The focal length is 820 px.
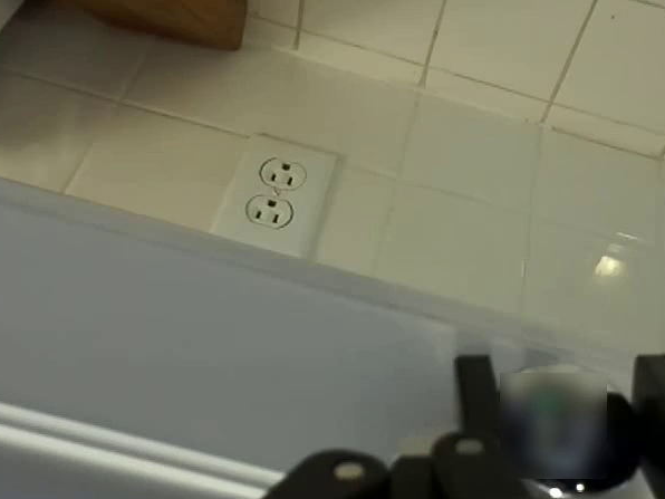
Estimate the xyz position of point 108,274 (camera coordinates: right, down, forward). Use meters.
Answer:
(-0.049, 0.006, 0.189)

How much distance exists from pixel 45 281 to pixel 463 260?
18.80 inches

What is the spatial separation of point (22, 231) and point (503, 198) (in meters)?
0.535

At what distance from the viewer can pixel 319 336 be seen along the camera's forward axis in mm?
185

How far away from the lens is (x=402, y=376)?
0.180m

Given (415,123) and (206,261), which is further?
(415,123)

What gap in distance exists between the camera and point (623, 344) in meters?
0.607

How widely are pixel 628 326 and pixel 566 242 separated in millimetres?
88

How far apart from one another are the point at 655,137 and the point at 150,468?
666 millimetres

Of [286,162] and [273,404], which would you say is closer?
[273,404]

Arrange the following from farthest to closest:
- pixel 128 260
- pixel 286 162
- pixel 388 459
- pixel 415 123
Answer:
pixel 415 123 > pixel 286 162 > pixel 128 260 > pixel 388 459

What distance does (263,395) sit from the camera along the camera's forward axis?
0.578 ft

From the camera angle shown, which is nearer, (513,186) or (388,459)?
(388,459)

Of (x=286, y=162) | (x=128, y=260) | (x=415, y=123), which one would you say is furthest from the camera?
(x=415, y=123)

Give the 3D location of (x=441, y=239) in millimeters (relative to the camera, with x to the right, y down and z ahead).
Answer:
(87, -8, 644)

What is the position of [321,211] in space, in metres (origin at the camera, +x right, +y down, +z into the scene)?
(-0.007, -0.029, 0.641)

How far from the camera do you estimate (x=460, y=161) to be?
70.2cm

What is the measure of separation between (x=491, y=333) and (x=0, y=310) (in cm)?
10.7

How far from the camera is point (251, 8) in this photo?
2.381 ft

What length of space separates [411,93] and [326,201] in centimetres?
15.9

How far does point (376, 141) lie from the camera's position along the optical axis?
69.7cm

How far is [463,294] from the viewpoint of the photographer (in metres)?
0.615

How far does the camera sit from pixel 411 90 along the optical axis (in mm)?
745
